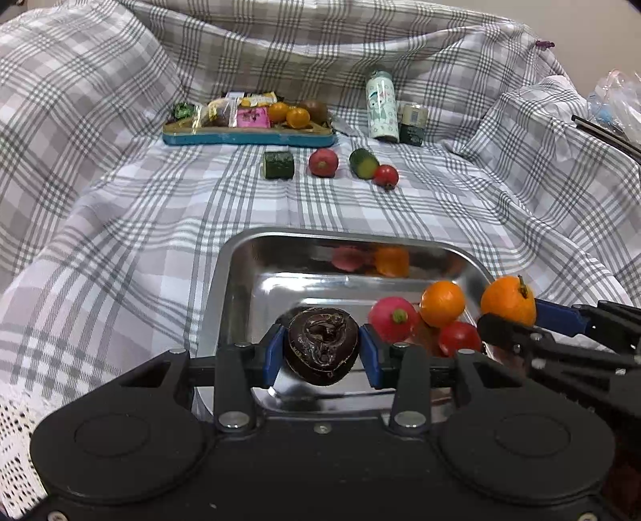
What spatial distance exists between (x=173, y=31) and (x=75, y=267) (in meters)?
0.600

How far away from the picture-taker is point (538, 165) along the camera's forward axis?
423mm

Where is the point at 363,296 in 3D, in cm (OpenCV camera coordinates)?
(3.6, 3.1, 26.7)

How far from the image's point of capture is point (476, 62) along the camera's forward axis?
49.6cm

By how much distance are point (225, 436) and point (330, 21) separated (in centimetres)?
71.0

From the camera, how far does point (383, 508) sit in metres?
0.036

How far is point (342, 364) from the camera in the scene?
0.136 meters

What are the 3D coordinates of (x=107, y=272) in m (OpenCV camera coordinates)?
(-0.144, 0.007, 0.161)

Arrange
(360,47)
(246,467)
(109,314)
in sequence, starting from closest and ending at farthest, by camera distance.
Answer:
(246,467)
(109,314)
(360,47)

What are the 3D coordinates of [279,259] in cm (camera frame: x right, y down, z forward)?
(-3.9, -0.2, 26.4)

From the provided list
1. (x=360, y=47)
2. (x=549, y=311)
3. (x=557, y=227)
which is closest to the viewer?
(x=549, y=311)

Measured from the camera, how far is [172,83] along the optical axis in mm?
493

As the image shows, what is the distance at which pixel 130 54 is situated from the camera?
0.366 meters

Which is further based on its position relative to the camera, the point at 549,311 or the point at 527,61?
the point at 527,61

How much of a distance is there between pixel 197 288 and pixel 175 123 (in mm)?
368

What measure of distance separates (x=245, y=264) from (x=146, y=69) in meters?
0.495

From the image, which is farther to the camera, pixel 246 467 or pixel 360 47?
pixel 360 47

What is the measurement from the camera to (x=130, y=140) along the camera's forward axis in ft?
1.250

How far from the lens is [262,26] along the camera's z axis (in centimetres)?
49.8

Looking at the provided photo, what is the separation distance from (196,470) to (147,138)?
0.523 meters

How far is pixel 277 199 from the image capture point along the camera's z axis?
33.2 centimetres

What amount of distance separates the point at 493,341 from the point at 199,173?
368 millimetres
